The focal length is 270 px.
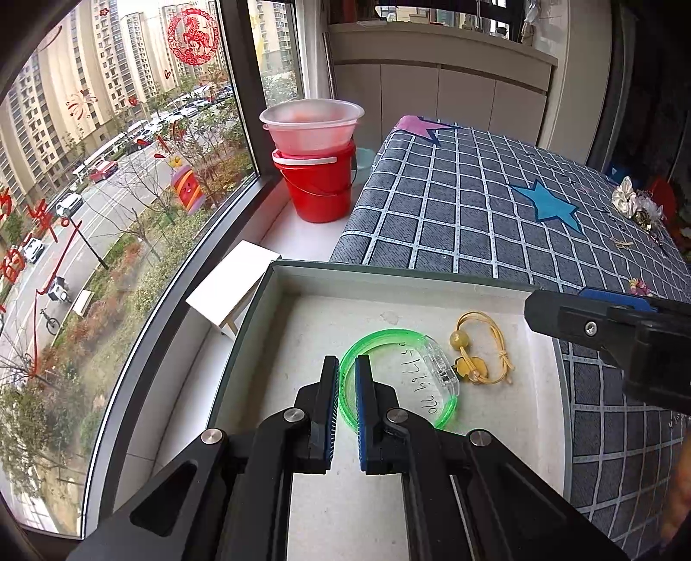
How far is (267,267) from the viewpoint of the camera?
0.19 metres

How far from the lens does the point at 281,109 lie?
0.88 meters

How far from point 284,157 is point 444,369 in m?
0.97

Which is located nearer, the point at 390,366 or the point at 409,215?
the point at 390,366

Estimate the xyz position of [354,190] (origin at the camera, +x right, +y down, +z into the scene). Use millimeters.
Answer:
(27, -480, 1160)

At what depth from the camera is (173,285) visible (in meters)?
0.72

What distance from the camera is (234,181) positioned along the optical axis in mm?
935

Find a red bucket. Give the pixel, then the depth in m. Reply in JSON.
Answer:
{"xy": [318, 190], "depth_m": 0.968}

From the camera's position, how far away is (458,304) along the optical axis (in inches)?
7.35

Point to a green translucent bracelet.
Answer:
[436, 421]

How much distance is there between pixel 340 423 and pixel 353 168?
42.76 inches

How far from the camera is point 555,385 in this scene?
127mm

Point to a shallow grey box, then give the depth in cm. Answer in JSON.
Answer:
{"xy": [389, 273], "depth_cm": 18.1}

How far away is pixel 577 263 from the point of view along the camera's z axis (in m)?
0.22

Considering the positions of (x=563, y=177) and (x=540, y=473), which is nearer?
(x=540, y=473)

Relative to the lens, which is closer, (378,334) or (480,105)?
(378,334)

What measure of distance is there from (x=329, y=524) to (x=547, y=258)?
11.86 inches

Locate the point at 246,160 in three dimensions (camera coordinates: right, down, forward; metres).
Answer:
(-0.437, -0.577, 0.973)

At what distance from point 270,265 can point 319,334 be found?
61mm

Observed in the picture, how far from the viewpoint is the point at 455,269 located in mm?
219
